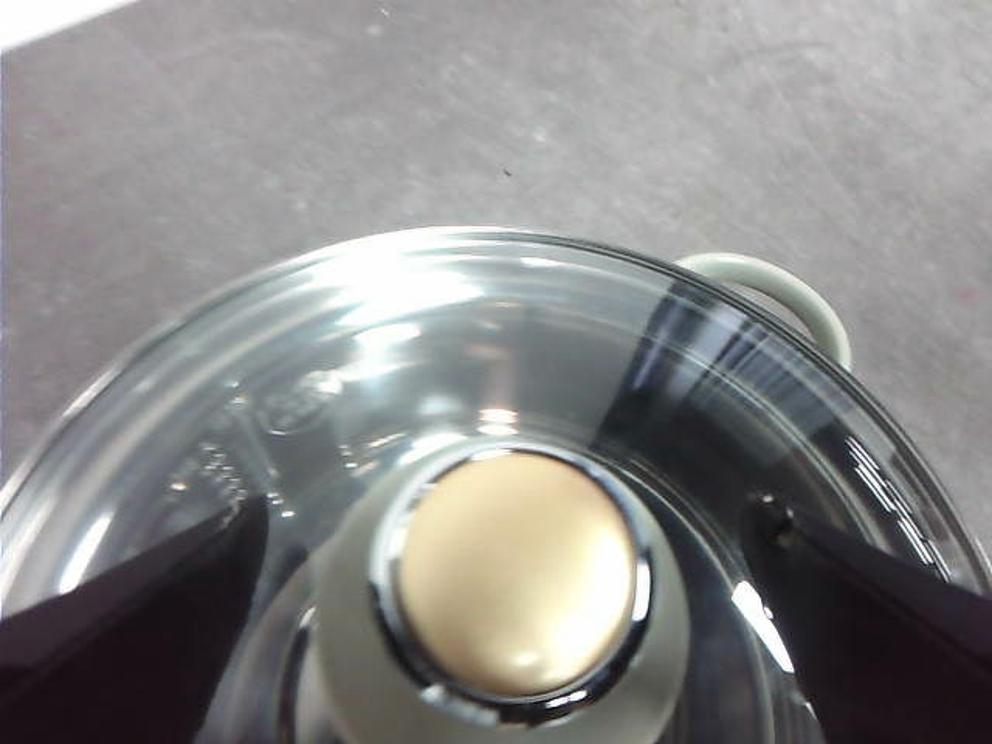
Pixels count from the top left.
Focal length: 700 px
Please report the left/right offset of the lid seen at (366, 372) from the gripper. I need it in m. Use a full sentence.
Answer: Laterally, the lid seen at (366, 372) lies away from the gripper tips by 0.044 metres left.
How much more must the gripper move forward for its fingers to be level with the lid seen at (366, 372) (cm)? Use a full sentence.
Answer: The approach depth from the fingertips to the lid seen at (366, 372) is about 9.3 centimetres.
